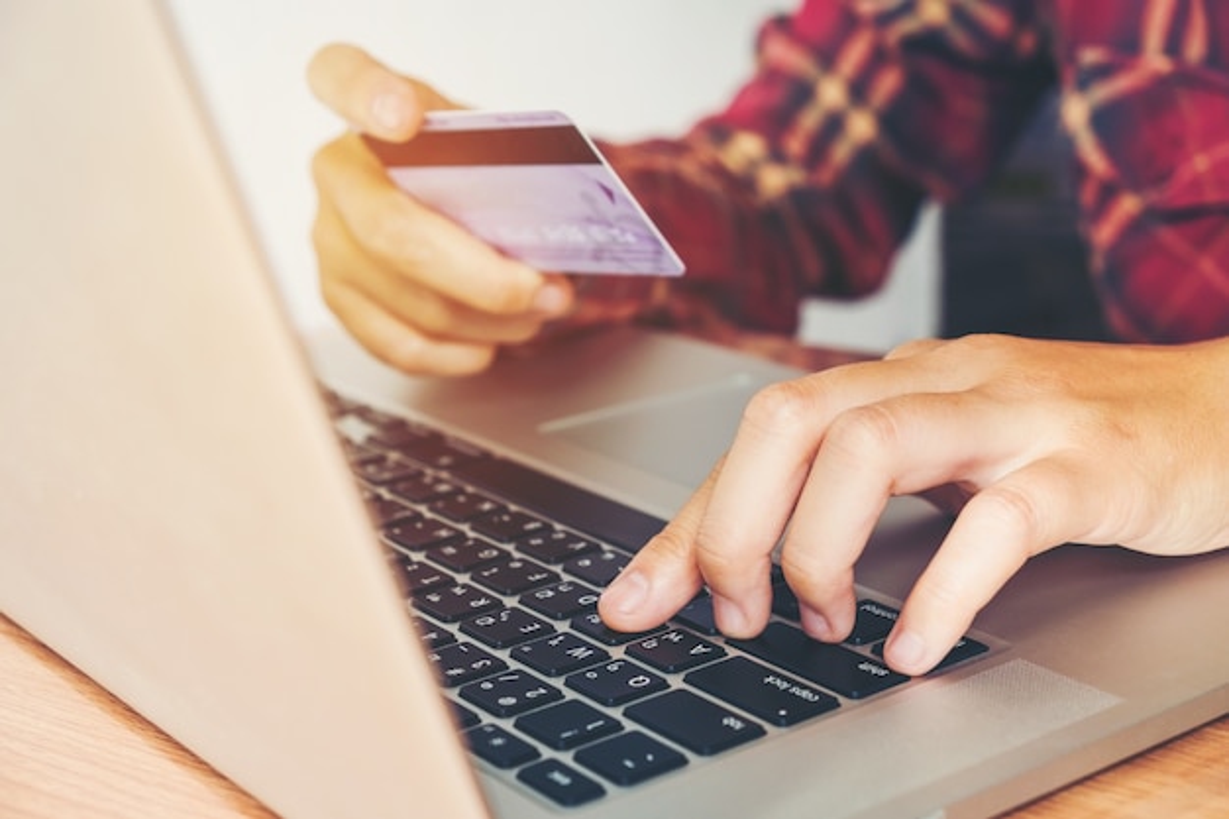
Query: What is the longest measurement of the credit card @ (529, 193)? Reply in plain English.
Result: Estimated 86 mm.
Query: Say how far the credit card @ (529, 193) is from the space bar key @ (562, 501). Reply in plain English.
Result: Somewhere around 82 mm.
